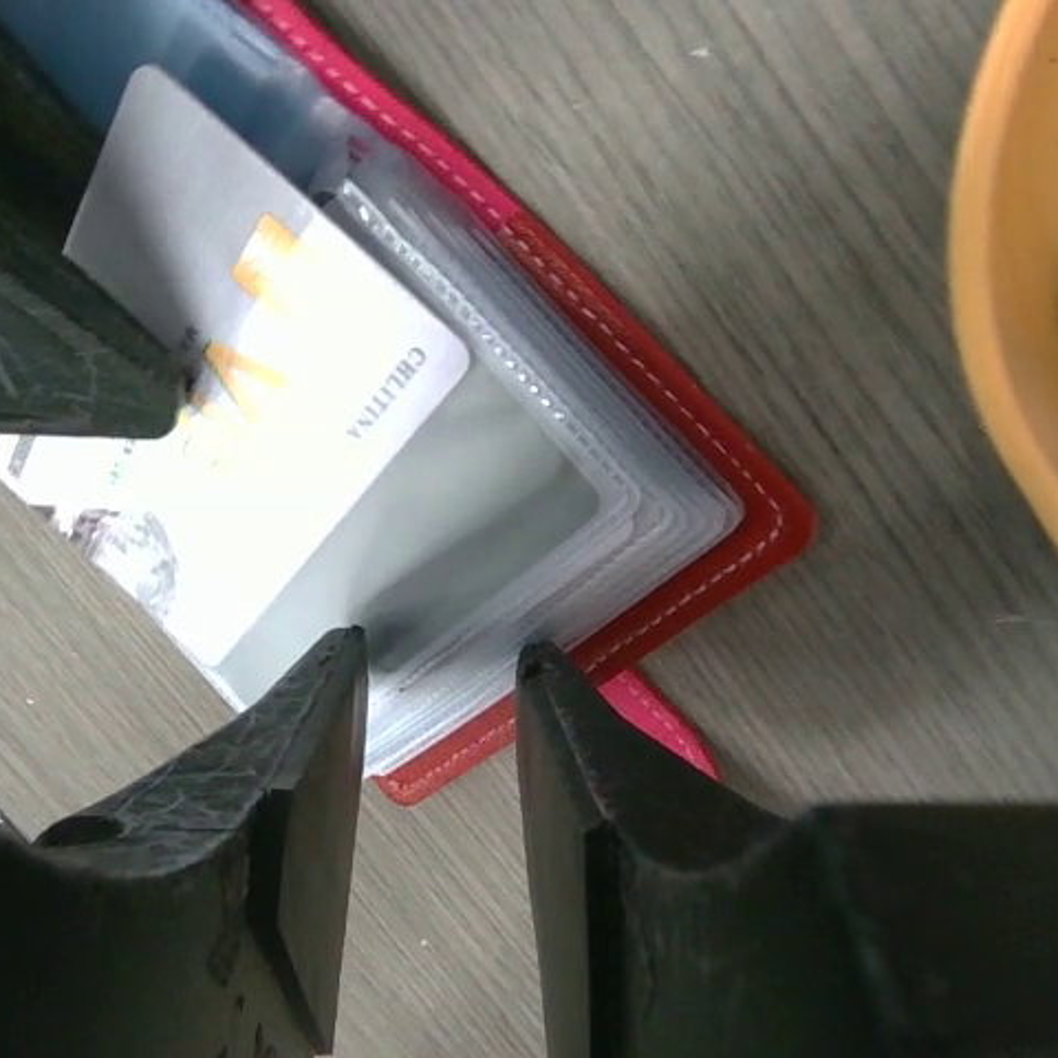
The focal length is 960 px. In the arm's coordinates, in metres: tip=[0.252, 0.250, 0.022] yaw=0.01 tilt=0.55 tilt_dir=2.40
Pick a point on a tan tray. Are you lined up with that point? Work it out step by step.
Tan tray: at (1054, 331)
Spot straight below the gripper: (436, 656)
Gap right in the picture: about 0.070 m
Gap up in the picture: about 0.060 m
Picture right, in the arm's axes = (cos(yaw), sin(yaw)) = (cos(0.01), sin(0.01)) = (1.000, 0.010)
Picture up, in the arm's axes = (-sin(yaw), cos(yaw)) = (-0.010, 1.000)
Move = gap right * picture right + gap up * picture up = 0.070 * (1.000, 0.010) + 0.060 * (-0.010, 1.000) = (0.069, 0.061) m
Goal = tip + move = (0.252, 0.250) + (0.069, 0.061) = (0.321, 0.311) m
Distance to move = sqrt(0.069^2 + 0.061^2) = 0.092 m
Lined up (within 0.02 m)? 0.092 >= 0.02, so no
